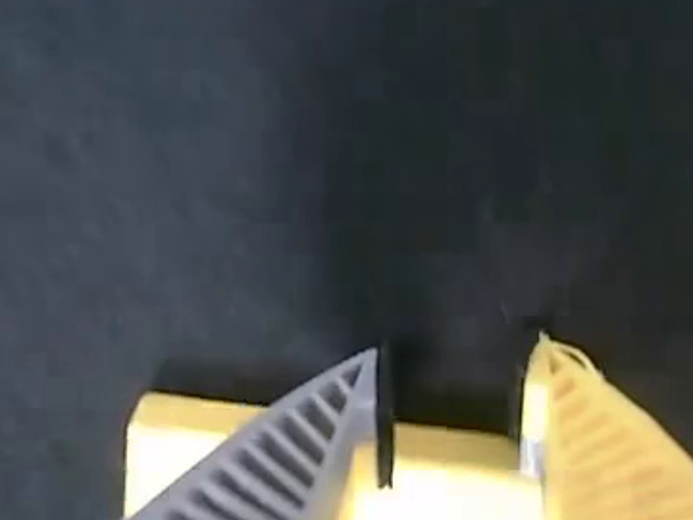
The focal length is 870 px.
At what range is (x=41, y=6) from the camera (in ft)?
0.298

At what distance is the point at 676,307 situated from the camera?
0.340 ft

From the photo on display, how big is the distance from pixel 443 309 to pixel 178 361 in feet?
0.113

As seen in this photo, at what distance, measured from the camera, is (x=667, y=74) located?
8.8cm

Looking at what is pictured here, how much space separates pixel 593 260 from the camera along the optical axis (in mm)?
101

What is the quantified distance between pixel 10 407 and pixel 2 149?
0.038m

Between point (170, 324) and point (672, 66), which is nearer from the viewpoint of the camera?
point (672, 66)

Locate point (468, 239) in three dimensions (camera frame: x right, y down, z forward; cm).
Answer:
(1.4, -0.2, 10.1)

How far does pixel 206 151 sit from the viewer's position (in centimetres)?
9.8

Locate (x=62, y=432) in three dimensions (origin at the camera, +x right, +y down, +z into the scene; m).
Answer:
(-0.038, 0.023, 0.122)

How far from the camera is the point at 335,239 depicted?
10.2cm

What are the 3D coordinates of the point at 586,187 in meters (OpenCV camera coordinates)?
(0.027, -0.008, 0.096)

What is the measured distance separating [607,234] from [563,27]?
0.99 inches

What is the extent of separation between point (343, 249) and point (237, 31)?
0.027 metres

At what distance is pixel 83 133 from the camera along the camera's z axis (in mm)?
98

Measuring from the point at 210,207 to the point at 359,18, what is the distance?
2.8 centimetres

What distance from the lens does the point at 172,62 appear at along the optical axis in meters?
0.093

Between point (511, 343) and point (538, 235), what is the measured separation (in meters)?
0.016

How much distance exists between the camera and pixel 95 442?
122 mm

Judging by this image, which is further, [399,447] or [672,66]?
[399,447]
